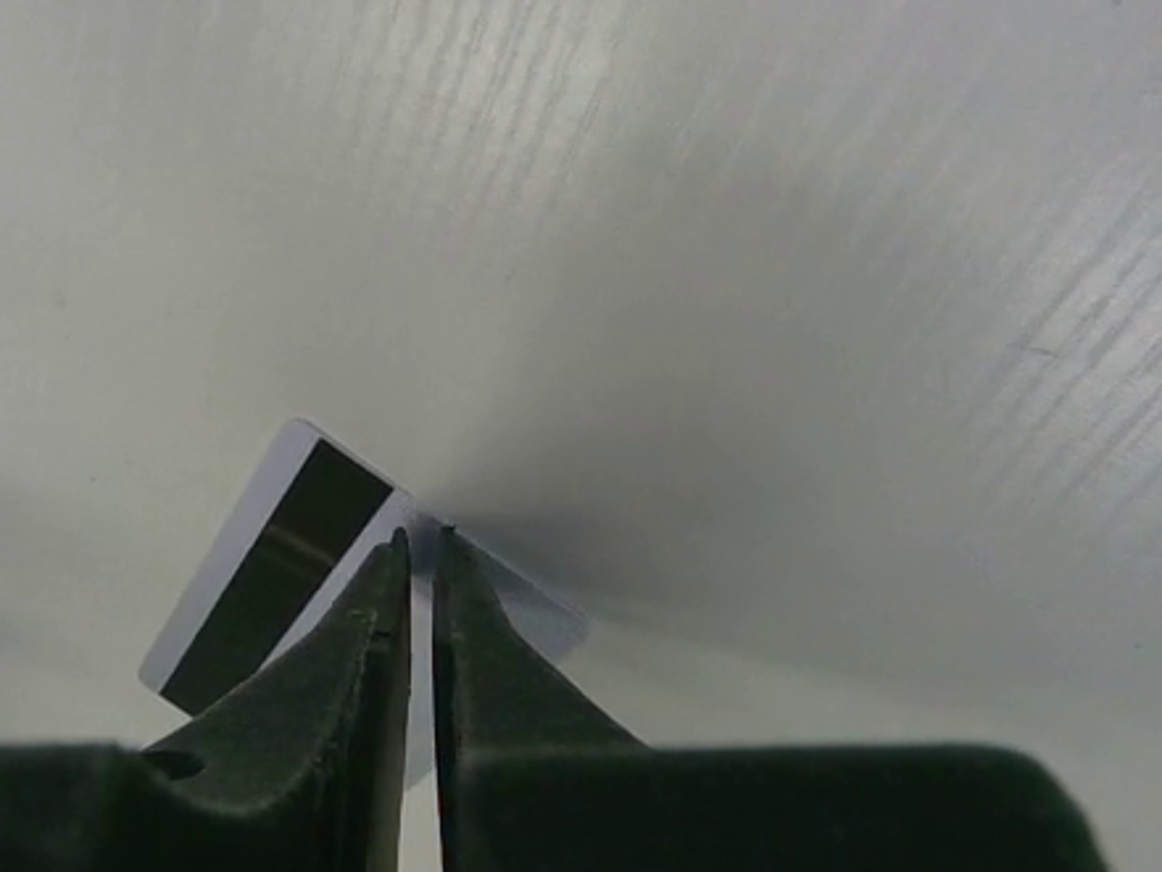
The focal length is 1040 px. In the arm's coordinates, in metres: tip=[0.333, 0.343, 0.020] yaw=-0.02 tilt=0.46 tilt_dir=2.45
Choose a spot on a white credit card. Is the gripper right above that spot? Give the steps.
White credit card: pixel (314, 512)
Where the gripper would land: (434, 546)
Error right in the picture ≈ -0.019 m
Error up in the picture ≈ 0.002 m
Picture right, in the arm's axes = (cos(yaw), sin(yaw)) = (cos(-0.02), sin(-0.02)) = (1.000, -0.020)
Picture up, in the arm's axes = (-sin(yaw), cos(yaw)) = (0.020, 1.000)
Move = error right × picture right + error up × picture up = -0.019 × (1.000, -0.020) + 0.002 × (0.020, 1.000) = (-0.019, 0.002) m
Goal = tip + move = (0.333, 0.343) + (-0.019, 0.002) = (0.314, 0.345) m
Distance to move = √((-0.019)² + 0.002²) = 0.019 m
Lined up (within 0.02 m)? 0.019 < 0.02, so yes
